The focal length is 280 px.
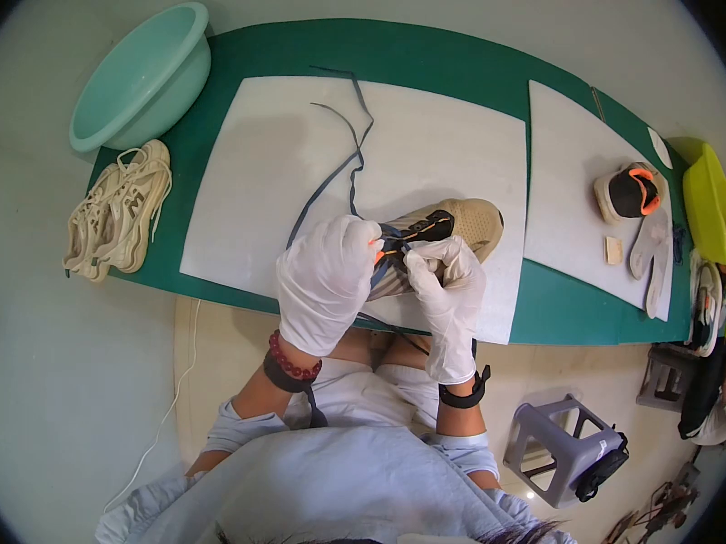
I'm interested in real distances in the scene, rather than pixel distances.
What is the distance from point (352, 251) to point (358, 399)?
34.7 cm

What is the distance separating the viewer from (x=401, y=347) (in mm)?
565

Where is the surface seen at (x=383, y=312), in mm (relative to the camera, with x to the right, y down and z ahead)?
(27, 54, 364)

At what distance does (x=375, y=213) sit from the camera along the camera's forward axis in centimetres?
36.9

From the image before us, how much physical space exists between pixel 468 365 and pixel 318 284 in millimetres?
184

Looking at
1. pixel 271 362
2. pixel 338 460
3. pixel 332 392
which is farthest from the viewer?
pixel 332 392

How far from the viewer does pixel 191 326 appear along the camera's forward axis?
106.6cm

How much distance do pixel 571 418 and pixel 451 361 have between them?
1343 millimetres

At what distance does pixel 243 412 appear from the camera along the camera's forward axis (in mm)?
295

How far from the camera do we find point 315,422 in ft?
1.27

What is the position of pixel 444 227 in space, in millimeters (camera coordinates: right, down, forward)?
(90, -49, 297)

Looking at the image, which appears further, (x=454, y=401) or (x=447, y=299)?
(x=454, y=401)

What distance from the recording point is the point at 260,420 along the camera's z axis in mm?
287

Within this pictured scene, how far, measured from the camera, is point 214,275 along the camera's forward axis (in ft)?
1.22

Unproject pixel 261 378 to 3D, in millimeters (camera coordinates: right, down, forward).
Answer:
(-120, 128, 301)

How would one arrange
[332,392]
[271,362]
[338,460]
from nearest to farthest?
[338,460]
[271,362]
[332,392]

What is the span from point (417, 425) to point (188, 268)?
46.2 centimetres

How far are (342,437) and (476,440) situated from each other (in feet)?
0.63

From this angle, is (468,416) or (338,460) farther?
(468,416)

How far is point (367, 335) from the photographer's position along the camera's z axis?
1.977 feet

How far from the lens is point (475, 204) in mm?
304

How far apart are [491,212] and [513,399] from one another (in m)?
1.09
